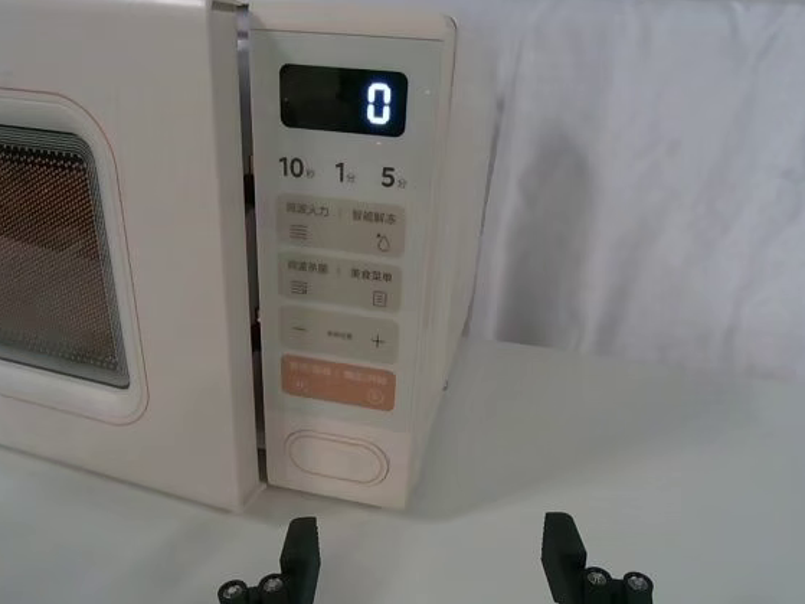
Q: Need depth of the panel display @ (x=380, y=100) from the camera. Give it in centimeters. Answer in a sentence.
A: From the viewpoint of this photo, the panel display @ (x=380, y=100) is 22.3 cm away.
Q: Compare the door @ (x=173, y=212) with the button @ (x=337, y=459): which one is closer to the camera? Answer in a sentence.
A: Comparing the door @ (x=173, y=212) and the button @ (x=337, y=459), the smaller distance from the camera belongs to the door.
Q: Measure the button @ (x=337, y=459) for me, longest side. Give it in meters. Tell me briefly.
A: Taking its longest dimension, the button @ (x=337, y=459) measures about 0.057 m.
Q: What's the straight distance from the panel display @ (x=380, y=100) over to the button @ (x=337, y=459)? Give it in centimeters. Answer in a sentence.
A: A straight line from the panel display @ (x=380, y=100) to the button @ (x=337, y=459) would be 18.0 cm long.
